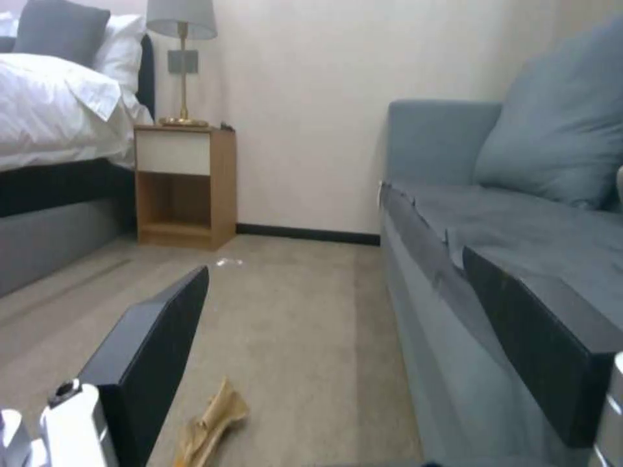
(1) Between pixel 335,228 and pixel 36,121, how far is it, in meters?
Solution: 1.302 meters
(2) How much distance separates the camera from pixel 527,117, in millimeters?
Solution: Around 1089 millimeters.
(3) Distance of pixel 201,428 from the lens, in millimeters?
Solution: It's roughly 513 millimeters from the lens.
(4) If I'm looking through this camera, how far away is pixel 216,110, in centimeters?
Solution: That's 178.3 centimeters.
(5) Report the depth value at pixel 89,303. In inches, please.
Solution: About 39.5 inches from the camera.
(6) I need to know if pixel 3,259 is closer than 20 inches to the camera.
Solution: no
